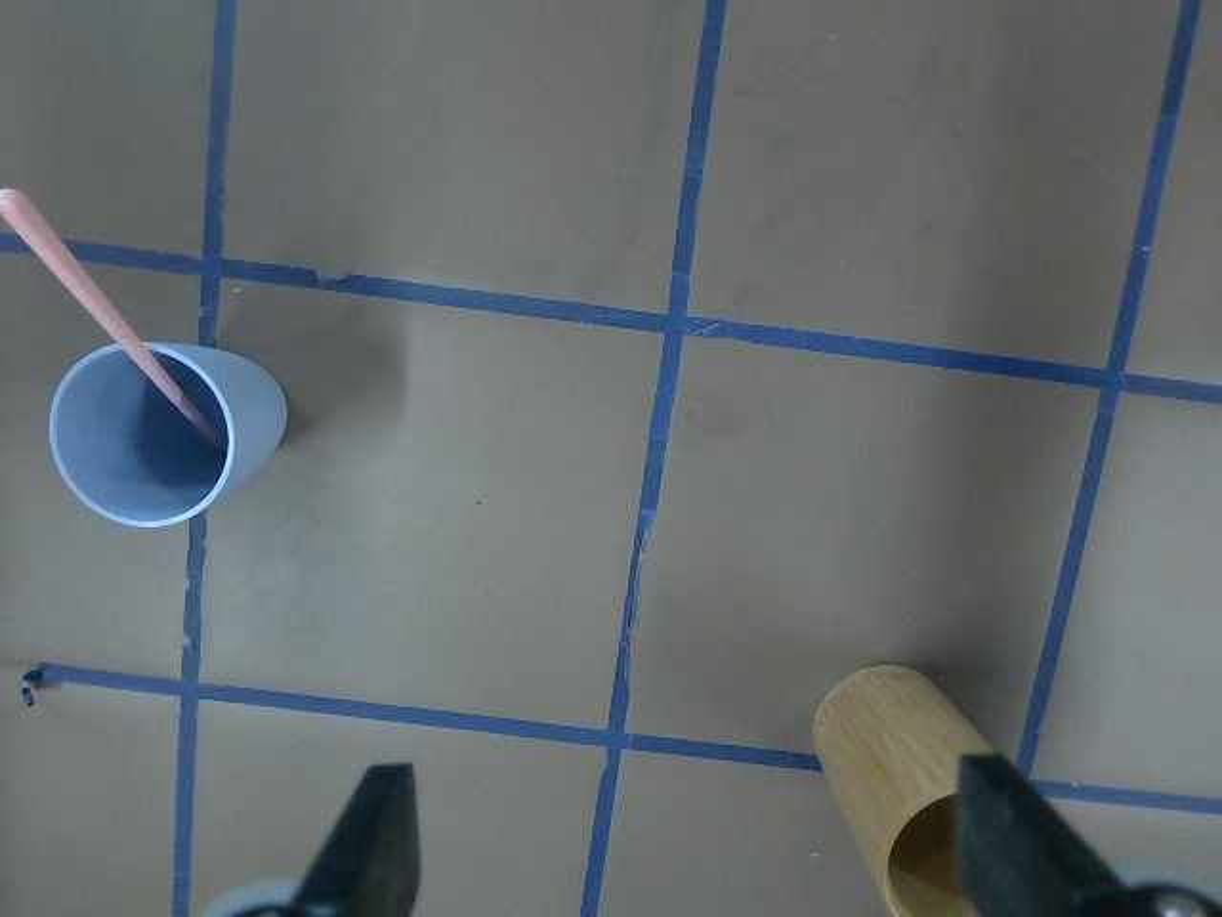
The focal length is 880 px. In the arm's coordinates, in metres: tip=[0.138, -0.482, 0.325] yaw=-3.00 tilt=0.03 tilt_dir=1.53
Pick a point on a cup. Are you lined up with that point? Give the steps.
Cup: at (134, 459)
Where the gripper would land: (641, 495)
Offset right in the picture ≈ -0.242 m
Offset up in the picture ≈ 0.031 m
Picture right, in the arm's axes = (cos(yaw), sin(yaw)) = (cos(-3.00), sin(-3.00)) = (-0.990, -0.141)
Picture up, in the arm's axes = (-sin(yaw), cos(yaw)) = (0.141, -0.990)
Move = offset right * picture right + offset up * picture up = -0.242 * (-0.990, -0.141) + 0.031 * (0.141, -0.990) = (0.244, 0.003) m
New position = tip + move = (0.138, -0.482) + (0.244, 0.003) = (0.382, -0.479) m
Length of the move = sqrt(0.244^2 + 0.003^2) = 0.244 m
Lined up (within 0.02 m)? 0.244 >= 0.02, so no
